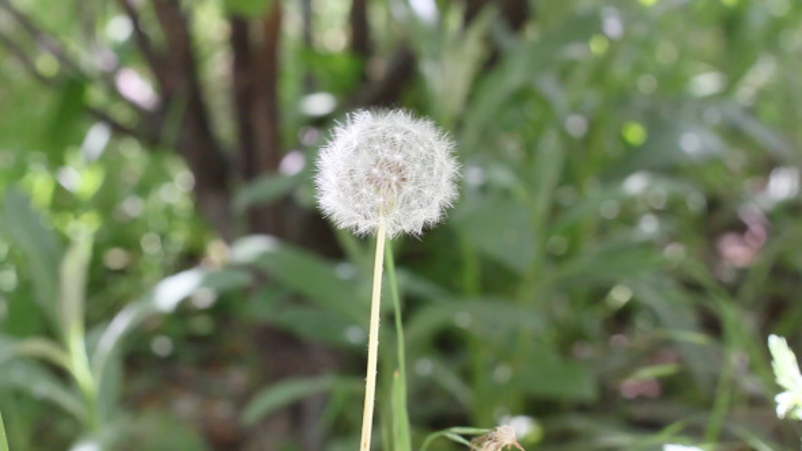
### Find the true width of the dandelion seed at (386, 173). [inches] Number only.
1.8

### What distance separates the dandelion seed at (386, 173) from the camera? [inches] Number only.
16.0

